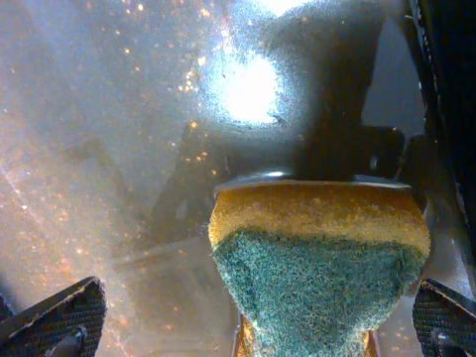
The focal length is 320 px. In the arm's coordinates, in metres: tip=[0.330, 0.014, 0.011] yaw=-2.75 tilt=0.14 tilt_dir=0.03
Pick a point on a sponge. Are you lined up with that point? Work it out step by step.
Sponge: pixel (321, 243)
Spot straight below the gripper: (257, 295)
Error right in the image: about 0.017 m
Error up in the image: about 0.025 m
Image right, in the arm's axes = (cos(yaw), sin(yaw)) = (cos(-2.75), sin(-2.75)) = (-0.924, -0.382)
Image up, in the arm's axes = (-sin(yaw), cos(yaw)) = (0.382, -0.924)
Move = error right * image right + error up * image up = 0.017 * (-0.924, -0.382) + 0.025 * (0.382, -0.924) = (-0.006, -0.030) m
New position = tip + move = (0.330, 0.014) + (-0.006, -0.030) = (0.324, -0.016) m
Distance to move = sqrt((-0.006)^2 + (-0.030)^2) = 0.031 m
Lined up (within 0.02 m)? 0.031 >= 0.02, so no
